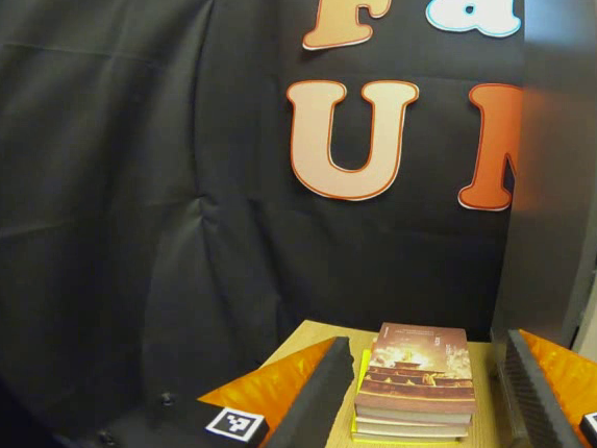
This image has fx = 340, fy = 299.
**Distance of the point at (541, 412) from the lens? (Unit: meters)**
About 0.071 m

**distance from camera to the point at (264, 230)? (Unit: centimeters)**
About 98.2 cm

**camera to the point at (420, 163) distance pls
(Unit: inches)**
About 28.2 in

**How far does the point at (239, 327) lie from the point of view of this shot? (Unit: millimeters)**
About 1021 mm

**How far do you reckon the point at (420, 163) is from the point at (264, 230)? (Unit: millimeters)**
About 493 mm

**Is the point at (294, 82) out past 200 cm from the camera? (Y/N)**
N

